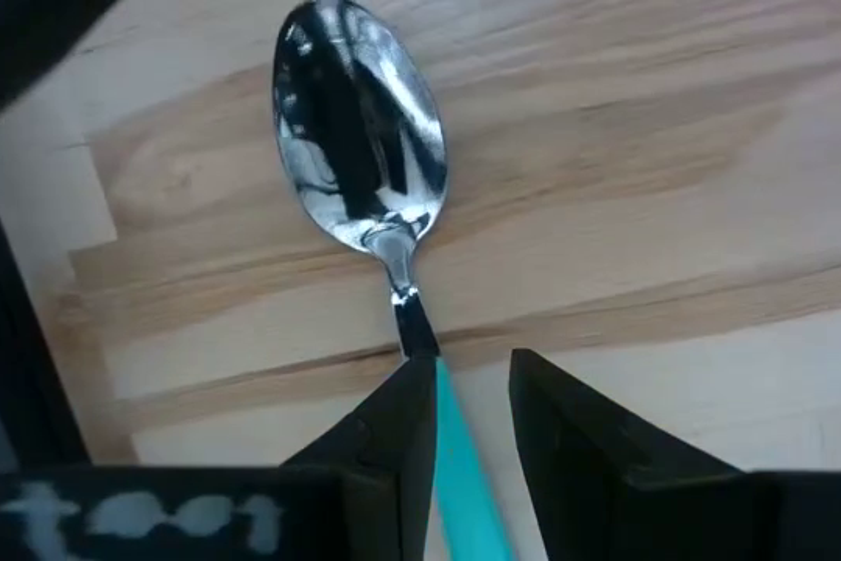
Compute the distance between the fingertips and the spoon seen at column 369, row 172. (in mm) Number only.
58

